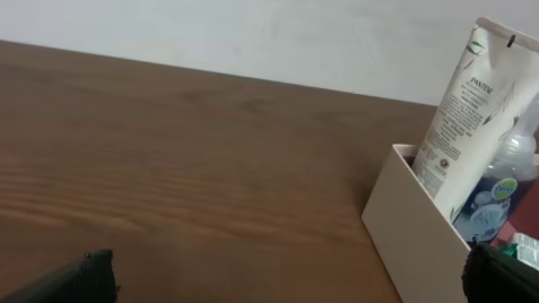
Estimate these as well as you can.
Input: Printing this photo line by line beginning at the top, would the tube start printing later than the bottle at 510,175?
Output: no
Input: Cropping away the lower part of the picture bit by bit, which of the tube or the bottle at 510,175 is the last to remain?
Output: the tube
